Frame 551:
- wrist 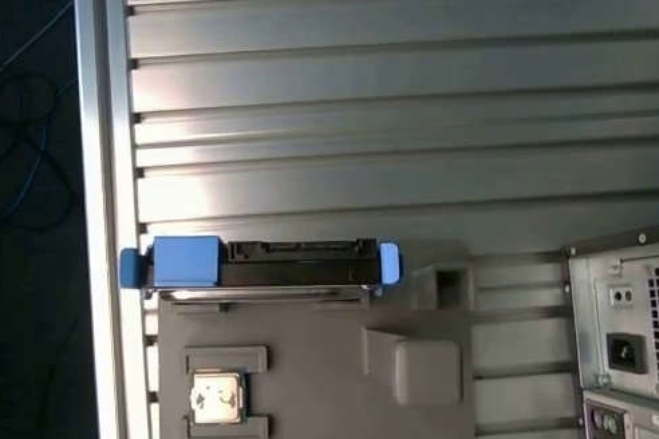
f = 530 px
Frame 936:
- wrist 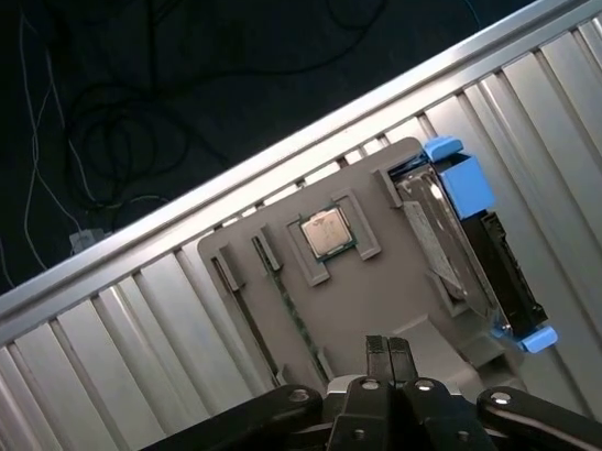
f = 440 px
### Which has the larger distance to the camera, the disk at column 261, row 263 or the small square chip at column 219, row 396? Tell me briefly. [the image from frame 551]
I think the small square chip.

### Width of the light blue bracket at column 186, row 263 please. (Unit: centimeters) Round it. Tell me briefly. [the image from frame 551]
Just about 3 cm.

